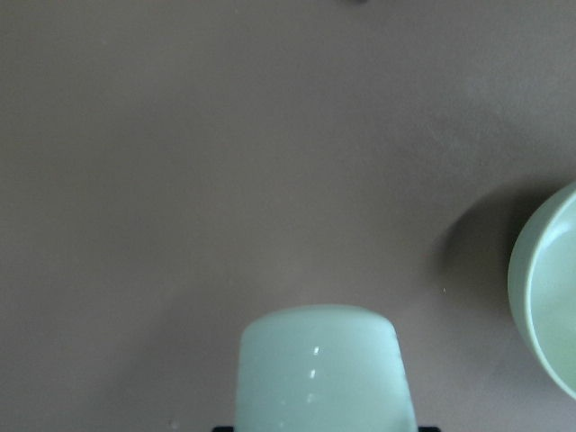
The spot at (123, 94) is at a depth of 25.5 centimeters.
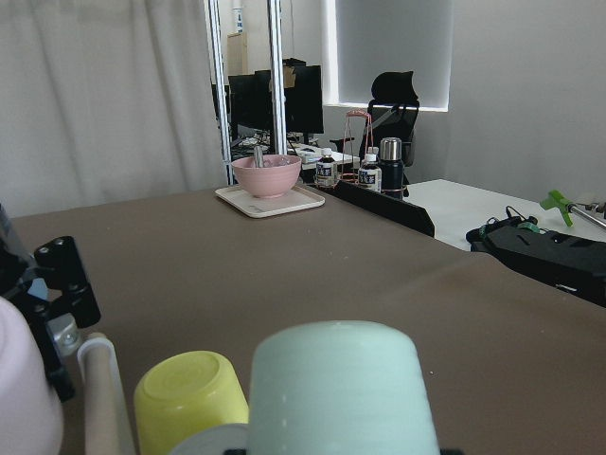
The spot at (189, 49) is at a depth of 179.8 centimeters.
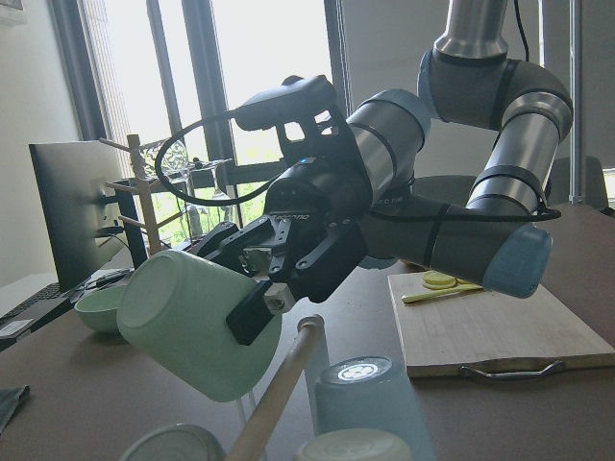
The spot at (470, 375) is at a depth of 52.2 centimeters.
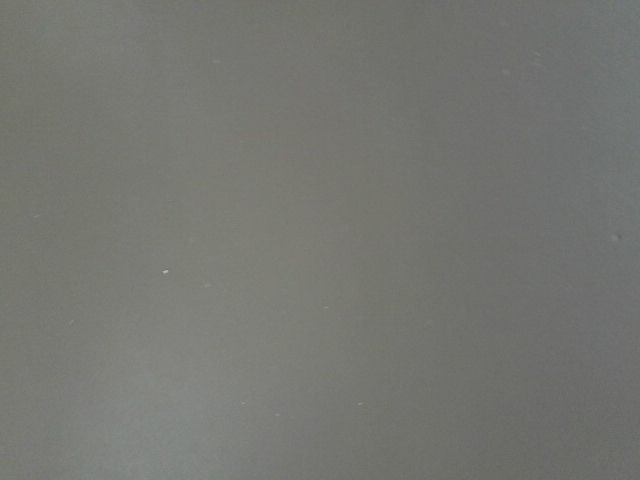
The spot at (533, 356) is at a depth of 35.2 centimeters.
